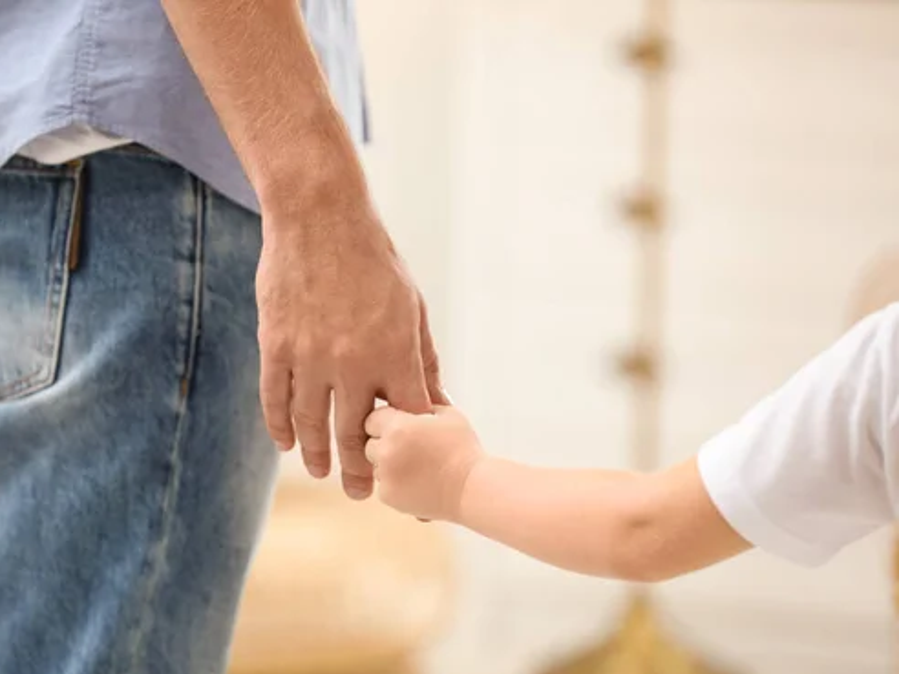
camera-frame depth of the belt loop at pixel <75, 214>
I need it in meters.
1.37 m
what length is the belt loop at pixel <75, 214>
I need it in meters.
0.07 m
